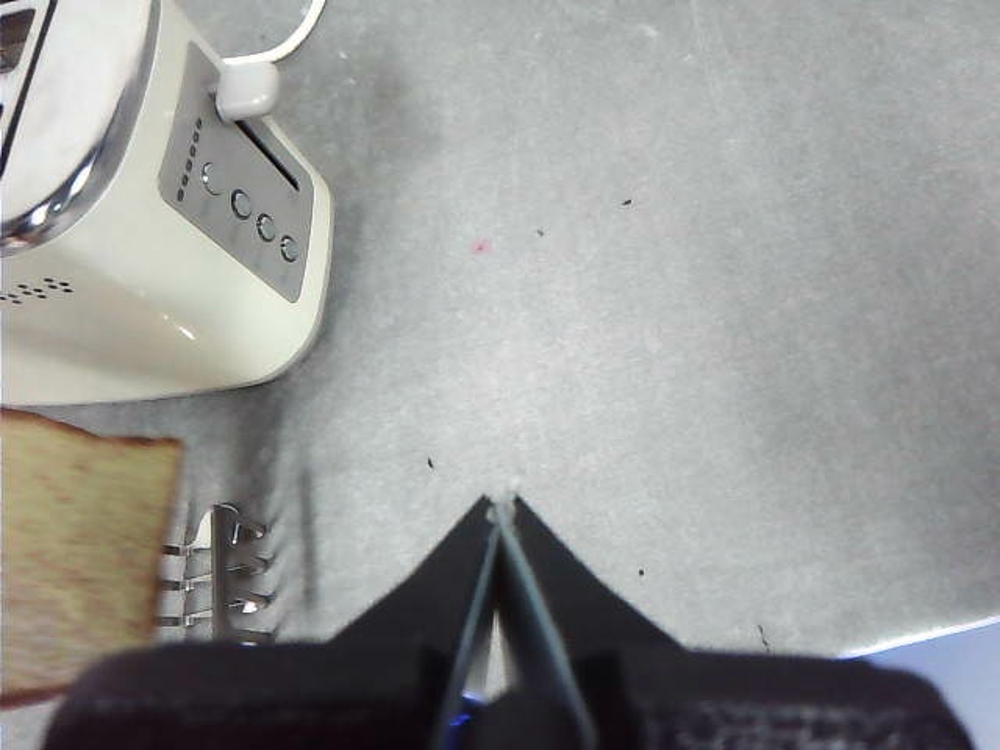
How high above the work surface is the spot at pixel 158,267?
129 mm.
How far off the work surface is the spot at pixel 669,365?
0 mm.
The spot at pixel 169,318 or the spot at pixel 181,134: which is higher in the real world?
The spot at pixel 181,134.
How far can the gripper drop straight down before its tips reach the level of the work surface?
215 mm.
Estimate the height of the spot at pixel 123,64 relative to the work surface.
173 mm.
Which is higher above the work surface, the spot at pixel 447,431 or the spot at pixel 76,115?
The spot at pixel 76,115.
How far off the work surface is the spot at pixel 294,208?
61 mm.
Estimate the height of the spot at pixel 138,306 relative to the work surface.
116 mm.
